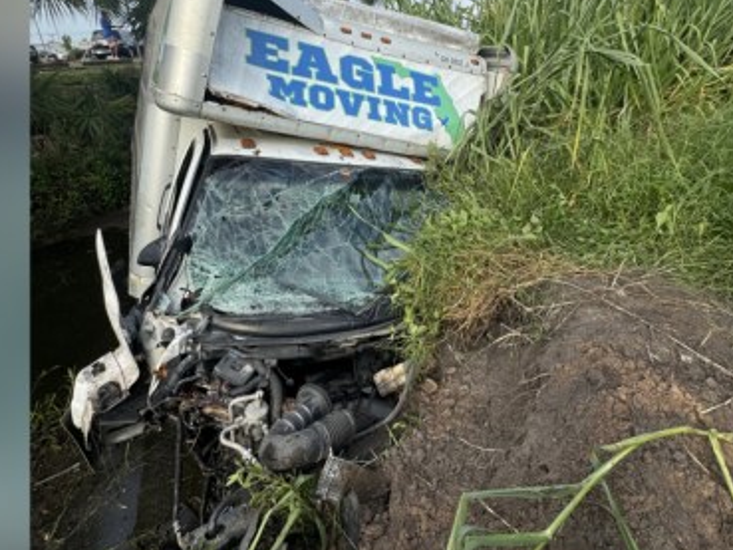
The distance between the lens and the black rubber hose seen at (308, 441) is 4.48 metres.
